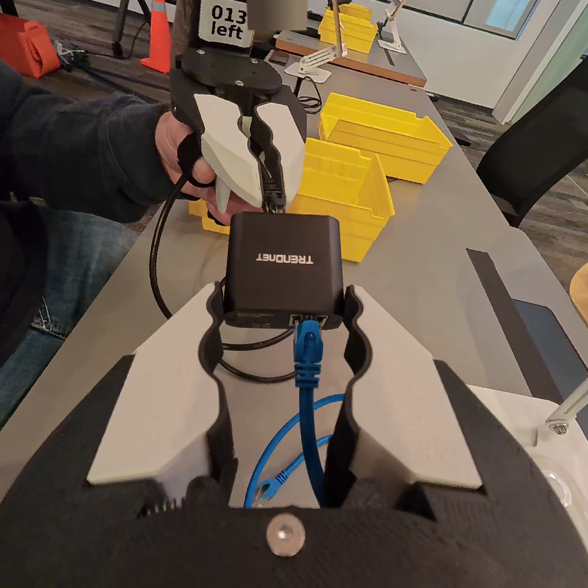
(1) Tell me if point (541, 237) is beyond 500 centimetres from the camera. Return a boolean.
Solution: False
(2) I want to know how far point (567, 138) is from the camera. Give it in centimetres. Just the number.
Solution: 108.0
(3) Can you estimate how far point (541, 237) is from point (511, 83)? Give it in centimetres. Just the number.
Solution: 329.4
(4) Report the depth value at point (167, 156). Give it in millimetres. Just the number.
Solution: 281
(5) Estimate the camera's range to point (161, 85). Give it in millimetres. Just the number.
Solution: 2904
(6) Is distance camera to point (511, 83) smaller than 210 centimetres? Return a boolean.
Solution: False
